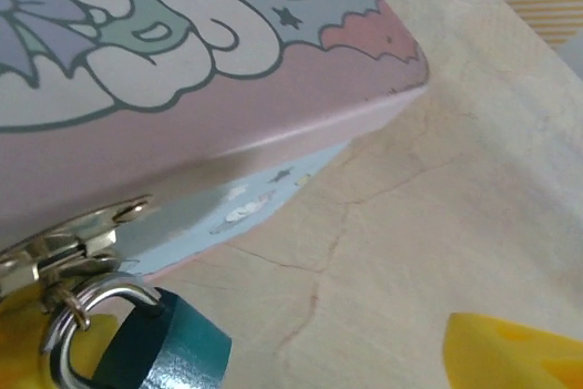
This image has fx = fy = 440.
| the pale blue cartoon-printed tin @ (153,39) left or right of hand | Left. |
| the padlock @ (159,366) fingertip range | 31 millimeters. |
